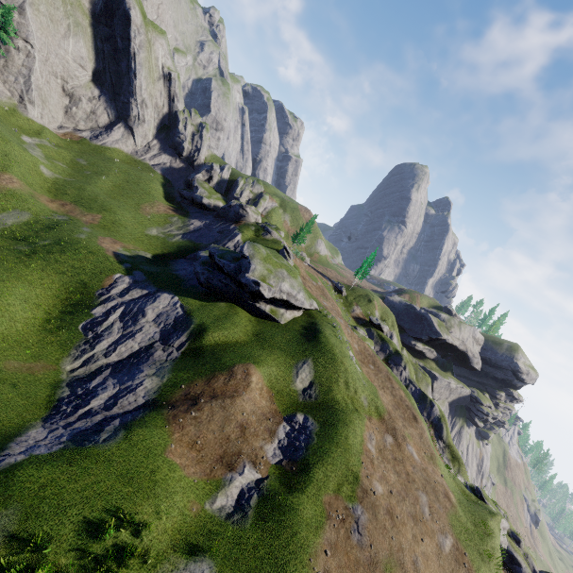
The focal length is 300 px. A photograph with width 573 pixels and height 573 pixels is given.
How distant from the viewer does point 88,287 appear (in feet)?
108

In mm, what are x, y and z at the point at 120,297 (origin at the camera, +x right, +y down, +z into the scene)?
(-17952, 1212, 32696)

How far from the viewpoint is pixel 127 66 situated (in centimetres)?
6218

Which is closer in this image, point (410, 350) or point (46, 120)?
point (46, 120)

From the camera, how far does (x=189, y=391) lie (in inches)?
963

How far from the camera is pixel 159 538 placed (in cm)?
1463

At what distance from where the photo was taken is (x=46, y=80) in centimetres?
5455

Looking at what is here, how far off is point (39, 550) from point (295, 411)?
18.4 meters

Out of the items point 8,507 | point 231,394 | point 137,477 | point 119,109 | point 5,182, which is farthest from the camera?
point 119,109

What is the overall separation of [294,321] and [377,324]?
23.4m

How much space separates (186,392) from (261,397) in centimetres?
635

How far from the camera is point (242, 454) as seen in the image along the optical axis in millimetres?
21300

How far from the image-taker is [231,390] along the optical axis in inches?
999

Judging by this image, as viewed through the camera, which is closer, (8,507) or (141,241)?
(8,507)

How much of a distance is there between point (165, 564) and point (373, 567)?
11.6 metres

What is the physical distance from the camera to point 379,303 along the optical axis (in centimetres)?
6548

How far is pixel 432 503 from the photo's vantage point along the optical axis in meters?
24.4

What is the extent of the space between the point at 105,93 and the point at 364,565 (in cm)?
8446

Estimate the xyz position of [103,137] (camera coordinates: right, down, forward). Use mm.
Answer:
(-37173, -30311, 61260)

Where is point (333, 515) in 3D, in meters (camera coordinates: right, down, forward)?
(2.98, 14.44, 19.10)

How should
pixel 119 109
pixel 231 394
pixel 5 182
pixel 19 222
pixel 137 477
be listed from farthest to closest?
pixel 119 109 → pixel 5 182 → pixel 19 222 → pixel 231 394 → pixel 137 477

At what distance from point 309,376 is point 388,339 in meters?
27.7

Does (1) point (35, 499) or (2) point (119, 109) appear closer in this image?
(1) point (35, 499)
